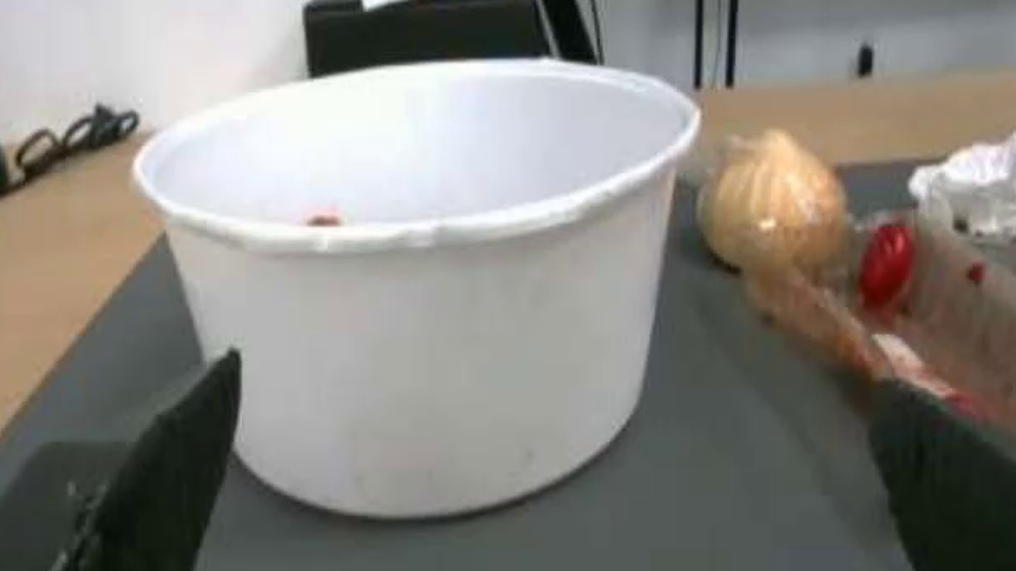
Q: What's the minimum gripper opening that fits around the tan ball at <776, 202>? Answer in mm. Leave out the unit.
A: 77
